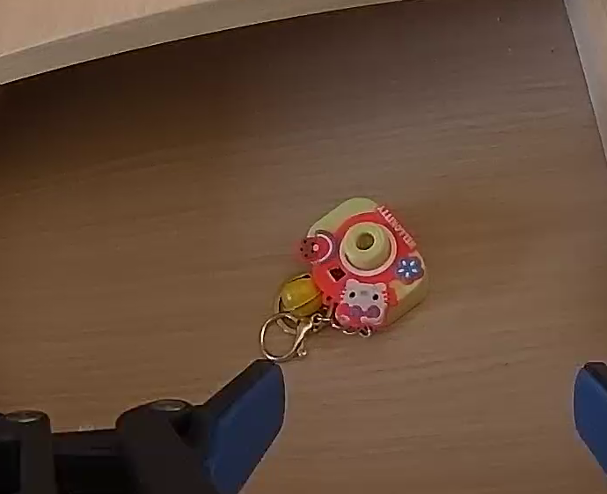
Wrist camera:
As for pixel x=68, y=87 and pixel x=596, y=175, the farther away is pixel x=68, y=87.
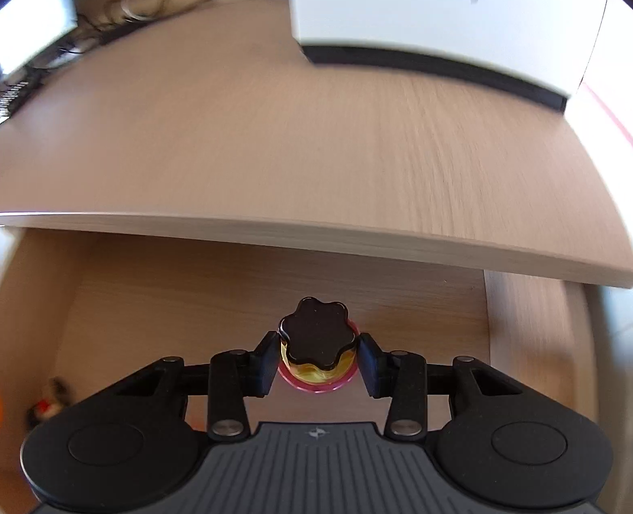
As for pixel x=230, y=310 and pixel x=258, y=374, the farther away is pixel x=230, y=310.
